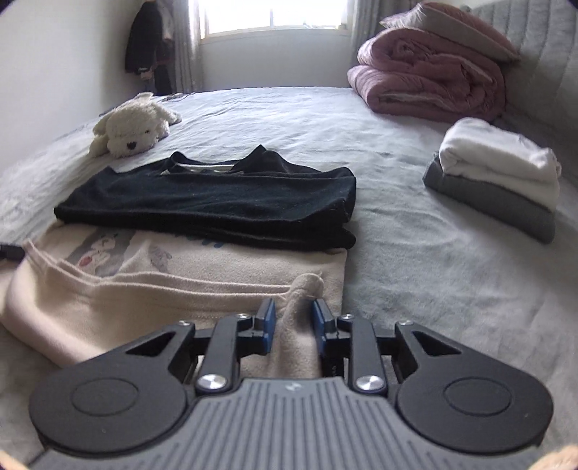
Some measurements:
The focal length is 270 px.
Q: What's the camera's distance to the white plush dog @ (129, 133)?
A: 46 cm
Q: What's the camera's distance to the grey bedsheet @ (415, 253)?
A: 22 cm
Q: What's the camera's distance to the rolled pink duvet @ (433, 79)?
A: 66 cm
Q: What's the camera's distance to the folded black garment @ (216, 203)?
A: 26 cm
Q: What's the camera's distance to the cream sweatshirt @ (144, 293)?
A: 16 cm
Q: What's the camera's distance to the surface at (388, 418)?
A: 4 cm
